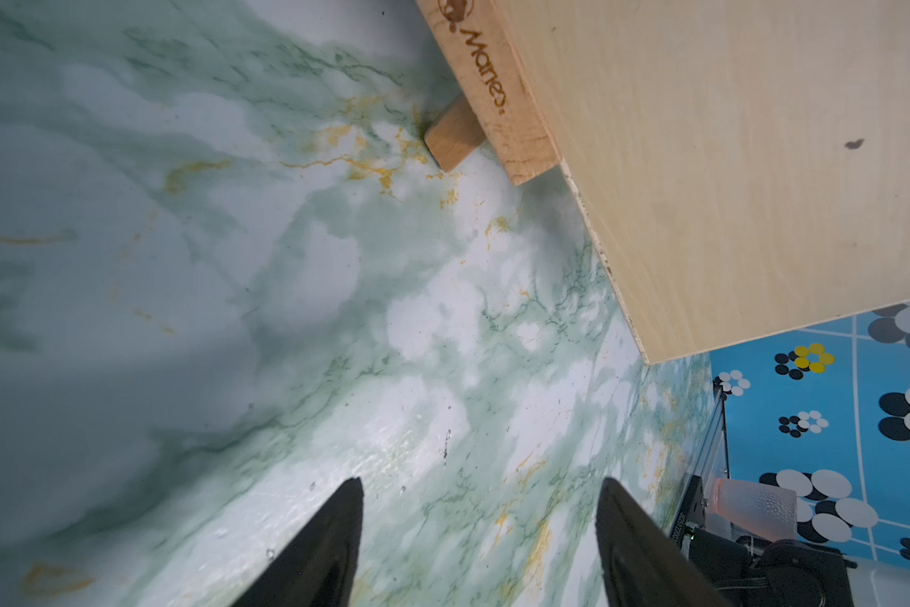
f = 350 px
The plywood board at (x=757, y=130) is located 15.5 cm from the end effector's fingertips.
